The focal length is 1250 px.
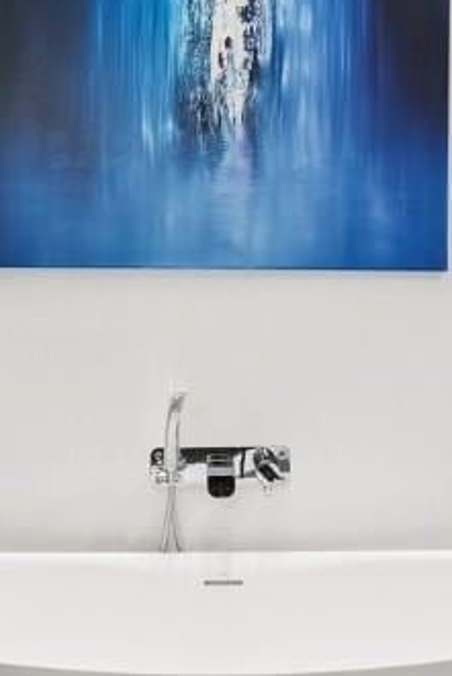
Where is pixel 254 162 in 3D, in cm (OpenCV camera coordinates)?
(7, -43, 301)

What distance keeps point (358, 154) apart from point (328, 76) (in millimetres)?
203

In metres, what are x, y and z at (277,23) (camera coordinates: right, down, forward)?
(0.12, -0.77, 3.01)

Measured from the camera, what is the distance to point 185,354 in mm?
3077

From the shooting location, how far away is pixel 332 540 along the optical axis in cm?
309

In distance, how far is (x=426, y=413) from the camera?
308 cm

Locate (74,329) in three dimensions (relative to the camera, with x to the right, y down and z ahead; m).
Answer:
(-0.37, -0.02, 3.07)

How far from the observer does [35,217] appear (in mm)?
3022

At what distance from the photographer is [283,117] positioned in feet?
9.89

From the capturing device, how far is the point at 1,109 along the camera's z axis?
300 centimetres

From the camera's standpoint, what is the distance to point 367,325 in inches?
121

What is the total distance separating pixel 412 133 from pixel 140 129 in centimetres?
66

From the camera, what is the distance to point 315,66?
9.87 feet

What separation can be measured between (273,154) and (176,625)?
44.8 inches

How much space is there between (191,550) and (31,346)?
0.64 meters

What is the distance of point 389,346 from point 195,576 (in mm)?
732

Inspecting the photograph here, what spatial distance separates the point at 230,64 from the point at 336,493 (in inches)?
42.6

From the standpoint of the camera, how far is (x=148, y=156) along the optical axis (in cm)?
301
